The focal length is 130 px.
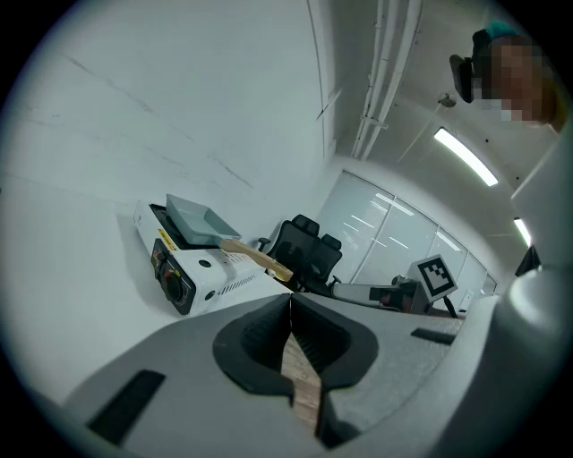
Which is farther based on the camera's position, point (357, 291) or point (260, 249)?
point (260, 249)

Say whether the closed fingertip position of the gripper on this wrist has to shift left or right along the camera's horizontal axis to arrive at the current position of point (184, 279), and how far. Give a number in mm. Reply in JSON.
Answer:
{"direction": "left", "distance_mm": 162}

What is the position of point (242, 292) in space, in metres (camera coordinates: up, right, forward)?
(-0.171, -0.122, 0.336)

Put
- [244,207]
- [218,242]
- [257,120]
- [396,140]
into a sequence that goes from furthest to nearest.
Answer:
[396,140] > [244,207] > [257,120] > [218,242]

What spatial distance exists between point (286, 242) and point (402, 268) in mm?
2243

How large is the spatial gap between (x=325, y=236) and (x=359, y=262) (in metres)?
0.811

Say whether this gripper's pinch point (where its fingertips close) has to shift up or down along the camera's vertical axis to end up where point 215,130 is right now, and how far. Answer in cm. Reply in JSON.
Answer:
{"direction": "up", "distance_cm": 48.2}

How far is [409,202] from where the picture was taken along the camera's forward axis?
6.856ft

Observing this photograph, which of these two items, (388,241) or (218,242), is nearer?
(218,242)

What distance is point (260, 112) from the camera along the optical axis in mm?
604

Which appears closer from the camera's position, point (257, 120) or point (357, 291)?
point (357, 291)

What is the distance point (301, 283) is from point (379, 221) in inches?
73.95

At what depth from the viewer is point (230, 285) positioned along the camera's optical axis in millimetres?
255

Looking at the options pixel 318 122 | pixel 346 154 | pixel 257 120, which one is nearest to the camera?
pixel 257 120

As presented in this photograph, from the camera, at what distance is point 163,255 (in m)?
0.181

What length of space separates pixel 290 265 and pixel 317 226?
1.973 feet

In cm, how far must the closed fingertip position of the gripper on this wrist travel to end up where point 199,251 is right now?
22.5

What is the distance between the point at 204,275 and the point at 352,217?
8.453 ft

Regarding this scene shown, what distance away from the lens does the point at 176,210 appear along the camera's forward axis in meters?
0.269

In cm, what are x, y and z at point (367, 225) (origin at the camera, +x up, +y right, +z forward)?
(5.5, 147.5, 229.0)

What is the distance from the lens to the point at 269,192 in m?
1.164

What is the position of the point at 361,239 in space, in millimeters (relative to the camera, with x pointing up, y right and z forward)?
(-192, 1349, 2300)

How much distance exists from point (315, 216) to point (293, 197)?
943 mm

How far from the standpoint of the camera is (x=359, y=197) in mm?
2373

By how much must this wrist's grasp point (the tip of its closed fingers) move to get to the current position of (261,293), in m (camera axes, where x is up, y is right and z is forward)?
(-0.143, -0.085, 0.271)

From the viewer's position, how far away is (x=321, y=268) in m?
2.158

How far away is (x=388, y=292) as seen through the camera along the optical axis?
0.159 metres
